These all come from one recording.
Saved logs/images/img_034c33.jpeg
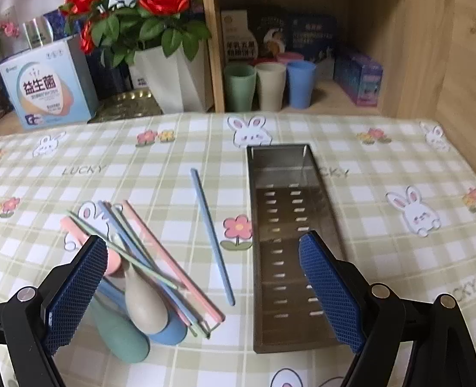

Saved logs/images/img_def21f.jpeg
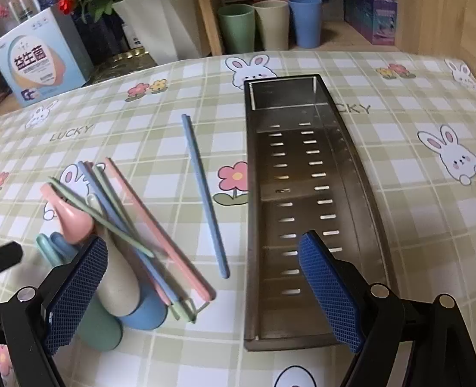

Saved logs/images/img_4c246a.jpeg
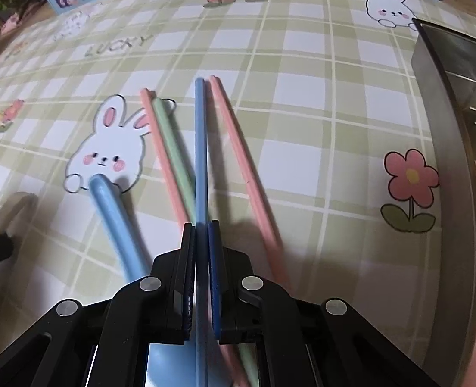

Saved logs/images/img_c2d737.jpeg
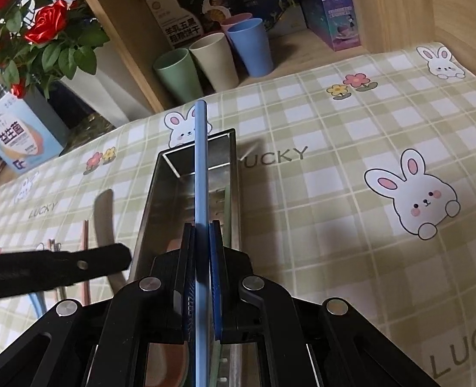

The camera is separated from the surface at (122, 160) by 40.1 cm.
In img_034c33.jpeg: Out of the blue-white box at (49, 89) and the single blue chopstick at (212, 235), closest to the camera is the single blue chopstick.
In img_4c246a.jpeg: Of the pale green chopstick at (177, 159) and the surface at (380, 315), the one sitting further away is the pale green chopstick at (177, 159).
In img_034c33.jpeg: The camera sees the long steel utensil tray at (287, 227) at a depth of 33.1 cm.
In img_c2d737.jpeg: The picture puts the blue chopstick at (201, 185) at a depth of 13.6 cm.
